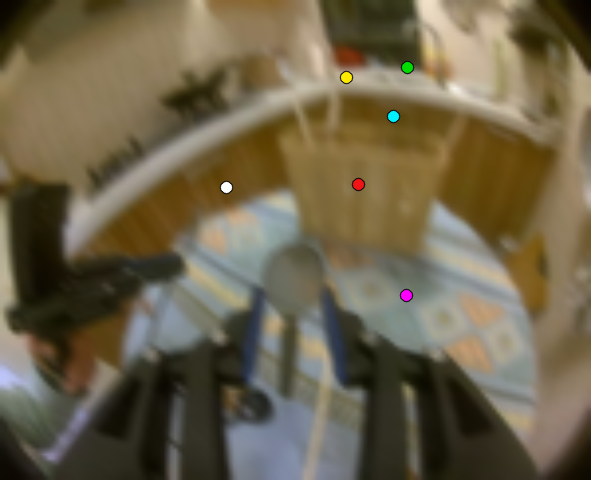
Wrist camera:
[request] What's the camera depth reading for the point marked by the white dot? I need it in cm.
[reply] about 70.8 cm
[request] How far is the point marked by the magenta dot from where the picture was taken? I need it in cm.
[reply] about 25.0 cm
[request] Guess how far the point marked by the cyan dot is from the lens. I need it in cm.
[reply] about 84.7 cm
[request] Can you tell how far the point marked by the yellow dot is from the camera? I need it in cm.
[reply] about 100.3 cm
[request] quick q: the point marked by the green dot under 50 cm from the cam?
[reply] no
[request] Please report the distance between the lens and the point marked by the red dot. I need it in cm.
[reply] about 24.2 cm
